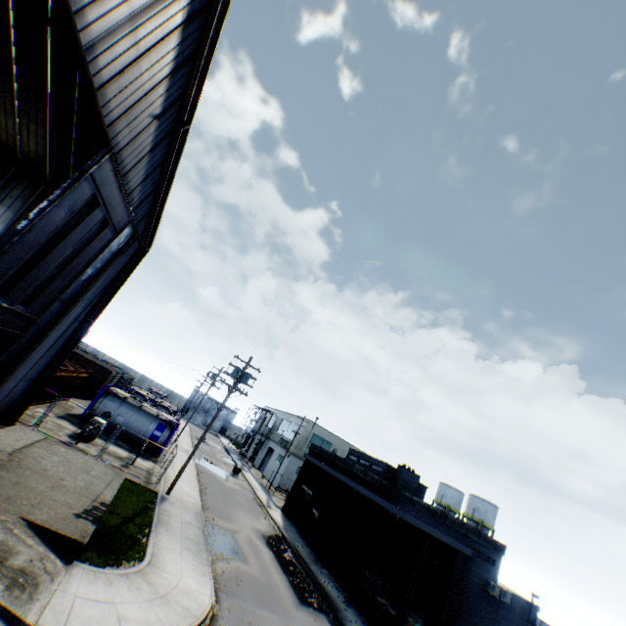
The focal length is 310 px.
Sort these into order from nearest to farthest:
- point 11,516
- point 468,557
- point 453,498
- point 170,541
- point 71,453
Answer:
1. point 11,516
2. point 170,541
3. point 71,453
4. point 468,557
5. point 453,498

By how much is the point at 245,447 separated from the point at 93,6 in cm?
6298

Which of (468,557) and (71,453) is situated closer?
(71,453)

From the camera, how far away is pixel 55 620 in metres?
7.65

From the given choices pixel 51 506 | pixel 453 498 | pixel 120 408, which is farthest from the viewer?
pixel 453 498

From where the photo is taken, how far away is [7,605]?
714 cm

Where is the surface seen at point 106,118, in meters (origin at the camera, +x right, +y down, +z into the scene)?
(-5.90, -5.54, 8.93)

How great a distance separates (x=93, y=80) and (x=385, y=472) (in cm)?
3090

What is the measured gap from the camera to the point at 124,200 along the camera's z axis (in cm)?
1223

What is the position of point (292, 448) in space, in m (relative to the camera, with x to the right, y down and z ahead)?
(-2.81, 19.00, 43.91)

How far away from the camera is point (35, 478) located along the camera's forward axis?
39.8ft

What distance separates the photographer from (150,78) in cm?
955

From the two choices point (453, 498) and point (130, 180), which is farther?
point (453, 498)

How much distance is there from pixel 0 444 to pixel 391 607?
21915 mm

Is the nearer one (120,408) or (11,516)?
(11,516)

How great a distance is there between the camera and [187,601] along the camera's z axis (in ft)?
35.9

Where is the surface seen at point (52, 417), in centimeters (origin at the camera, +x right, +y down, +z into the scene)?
(-1809, 723, 2172)

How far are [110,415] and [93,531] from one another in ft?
48.2

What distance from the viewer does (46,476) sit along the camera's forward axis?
12.7m

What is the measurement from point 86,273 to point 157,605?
1253cm

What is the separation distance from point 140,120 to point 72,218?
393cm

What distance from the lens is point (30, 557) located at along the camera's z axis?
8734 millimetres

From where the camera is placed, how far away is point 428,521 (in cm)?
2217
